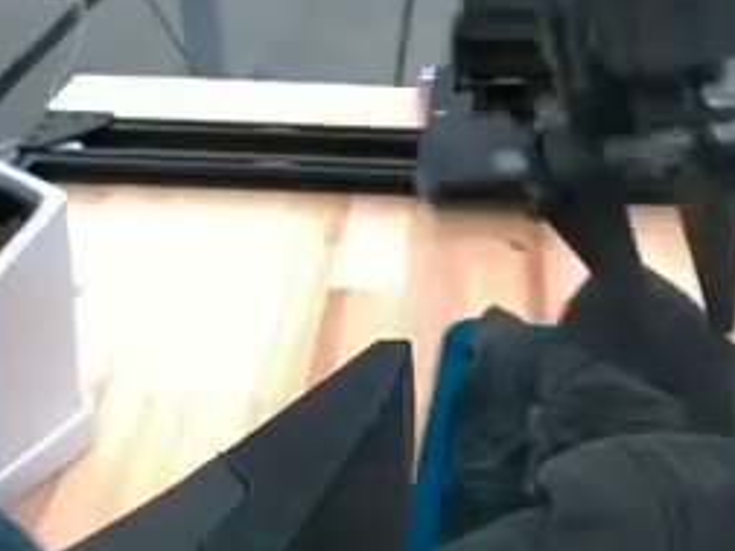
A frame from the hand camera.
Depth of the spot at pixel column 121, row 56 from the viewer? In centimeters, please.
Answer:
284.9
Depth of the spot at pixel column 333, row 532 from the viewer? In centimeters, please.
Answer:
7.4
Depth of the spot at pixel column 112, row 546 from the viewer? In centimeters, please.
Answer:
6.6
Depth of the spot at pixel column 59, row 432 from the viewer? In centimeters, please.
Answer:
52.7
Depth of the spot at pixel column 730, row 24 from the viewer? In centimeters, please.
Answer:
30.7
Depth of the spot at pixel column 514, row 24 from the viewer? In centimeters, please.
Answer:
62.4
